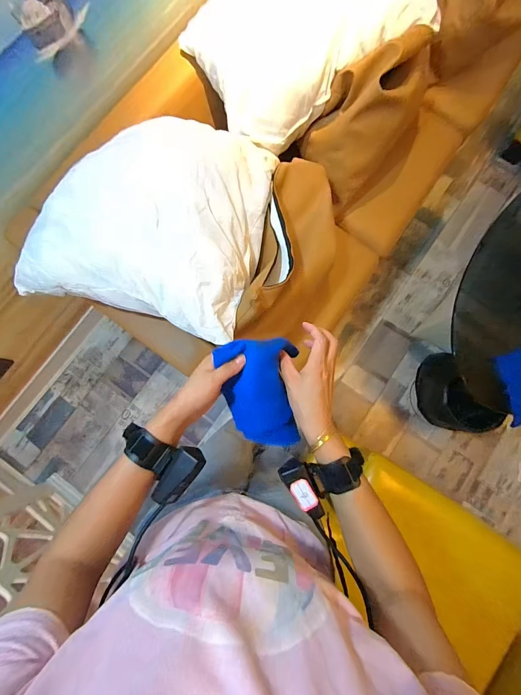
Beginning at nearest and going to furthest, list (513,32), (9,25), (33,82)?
(9,25)
(33,82)
(513,32)

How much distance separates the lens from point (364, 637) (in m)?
0.234

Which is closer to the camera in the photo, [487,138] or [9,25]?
[9,25]

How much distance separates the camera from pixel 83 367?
56.06 inches

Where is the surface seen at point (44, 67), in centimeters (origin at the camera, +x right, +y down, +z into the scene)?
(-48.1, -62.3, 69.5)

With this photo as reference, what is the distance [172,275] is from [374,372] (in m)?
1.115

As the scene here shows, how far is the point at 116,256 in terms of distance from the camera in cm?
61.2

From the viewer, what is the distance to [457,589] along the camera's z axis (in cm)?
88.9

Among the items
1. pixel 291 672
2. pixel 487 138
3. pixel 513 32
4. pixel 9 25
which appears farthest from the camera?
pixel 487 138

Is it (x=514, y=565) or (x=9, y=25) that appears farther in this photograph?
(x=514, y=565)

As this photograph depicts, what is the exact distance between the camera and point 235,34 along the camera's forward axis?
2.746 feet

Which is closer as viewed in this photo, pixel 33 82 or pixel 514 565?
pixel 33 82

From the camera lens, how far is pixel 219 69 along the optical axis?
865 mm

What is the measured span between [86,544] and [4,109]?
2.919ft

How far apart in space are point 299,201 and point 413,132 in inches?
24.85

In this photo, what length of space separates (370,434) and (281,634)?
1.279m

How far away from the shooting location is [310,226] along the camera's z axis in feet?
2.592

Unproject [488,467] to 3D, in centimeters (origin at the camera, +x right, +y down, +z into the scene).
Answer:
(100.0, 52.8, 137.2)

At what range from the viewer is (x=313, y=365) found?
39.4 cm

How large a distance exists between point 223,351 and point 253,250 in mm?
453

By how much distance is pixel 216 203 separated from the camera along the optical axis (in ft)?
2.232

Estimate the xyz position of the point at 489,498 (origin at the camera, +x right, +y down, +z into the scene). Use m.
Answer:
(0.995, 0.653, 1.355)

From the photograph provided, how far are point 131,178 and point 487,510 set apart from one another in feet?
5.803
